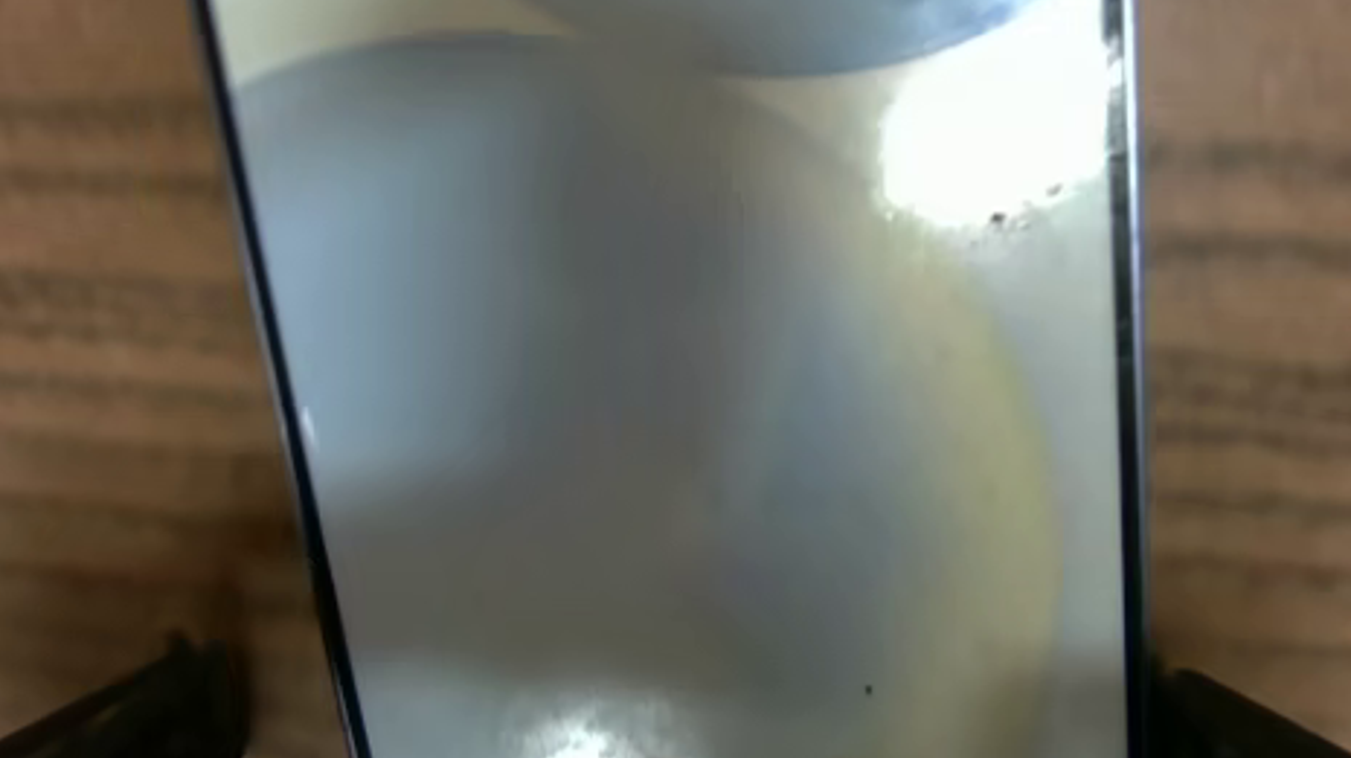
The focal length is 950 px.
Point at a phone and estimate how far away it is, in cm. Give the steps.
Pixel: (675, 106)
Edges: (271, 377), (1137, 364)
Size in the image = sqrt((1137 - 271)^2 + (377 - 364)^2) = 866 px
True size ≈ 8.3 cm
Depth = focal length * true size / size in the image = 950 * 8.3 / 866 = 9.1 cm
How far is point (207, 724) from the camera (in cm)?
9.1
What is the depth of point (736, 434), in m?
0.09
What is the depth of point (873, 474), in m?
0.09
